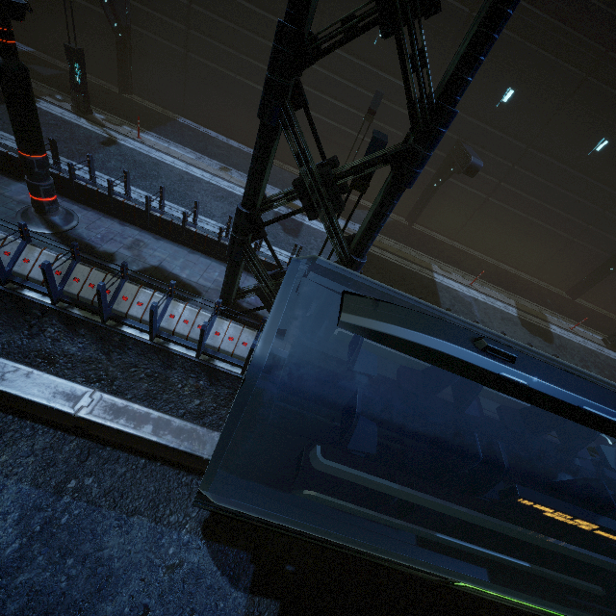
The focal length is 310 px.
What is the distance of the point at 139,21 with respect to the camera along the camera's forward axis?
49.9 feet

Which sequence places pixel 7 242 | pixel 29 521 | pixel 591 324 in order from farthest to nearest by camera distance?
pixel 591 324 → pixel 7 242 → pixel 29 521

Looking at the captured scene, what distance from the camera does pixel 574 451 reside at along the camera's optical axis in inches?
200

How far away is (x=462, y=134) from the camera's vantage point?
1591 centimetres

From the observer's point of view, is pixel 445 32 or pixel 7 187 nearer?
pixel 7 187

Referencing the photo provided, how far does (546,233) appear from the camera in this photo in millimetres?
18406

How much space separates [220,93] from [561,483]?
20614mm

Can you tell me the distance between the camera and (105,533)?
5.90 meters

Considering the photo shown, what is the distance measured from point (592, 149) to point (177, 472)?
2259cm

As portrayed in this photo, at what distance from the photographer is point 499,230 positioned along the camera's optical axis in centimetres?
1898

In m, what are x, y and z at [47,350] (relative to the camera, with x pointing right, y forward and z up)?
(-6.31, 7.46, -1.04)

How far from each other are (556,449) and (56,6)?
26393mm

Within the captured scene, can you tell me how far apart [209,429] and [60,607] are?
348 cm

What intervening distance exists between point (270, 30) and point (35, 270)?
49.1 ft

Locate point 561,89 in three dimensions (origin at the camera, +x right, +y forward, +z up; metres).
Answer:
(11.66, 14.16, 10.03)

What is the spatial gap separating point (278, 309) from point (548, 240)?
21.7 metres

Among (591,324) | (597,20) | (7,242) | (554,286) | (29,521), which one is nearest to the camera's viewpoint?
(29,521)

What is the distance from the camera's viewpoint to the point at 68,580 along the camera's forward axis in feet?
17.5

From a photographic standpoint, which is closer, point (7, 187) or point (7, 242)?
point (7, 242)

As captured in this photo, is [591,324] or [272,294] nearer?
[272,294]

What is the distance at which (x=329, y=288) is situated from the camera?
7.39 metres

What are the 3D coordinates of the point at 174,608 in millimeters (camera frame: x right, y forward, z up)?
(-2408, 5562, -5432)

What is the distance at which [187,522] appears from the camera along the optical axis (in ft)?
21.2
